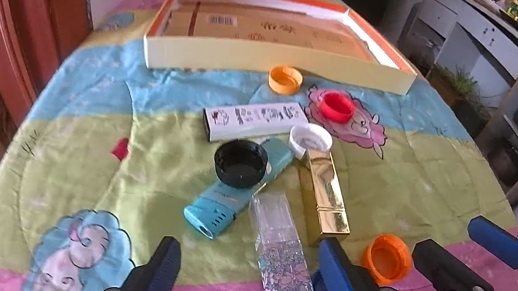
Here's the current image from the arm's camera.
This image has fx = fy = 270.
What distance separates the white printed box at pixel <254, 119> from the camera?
Around 0.190 m.
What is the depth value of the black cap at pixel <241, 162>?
Approximately 0.158 m.
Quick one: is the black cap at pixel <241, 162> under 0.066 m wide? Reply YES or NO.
YES
